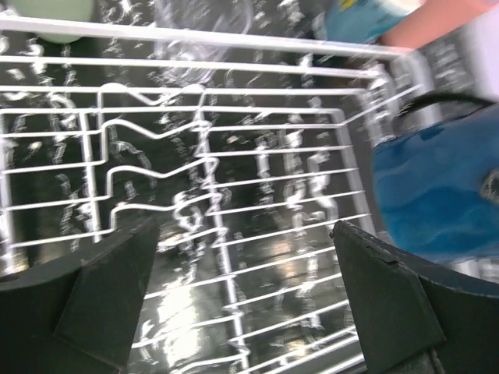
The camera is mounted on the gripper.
[INFO] the glossy dark blue tumbler offset left or right of the jaws: right: 110 mm
[INFO] the dish rack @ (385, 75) approach-axis distance ahead of gripper: 346 mm
[INFO] lateral gap from the fingertips to the dish rack: right: 204 mm
[INFO] measured depth of the glossy dark blue tumbler: 177 mm
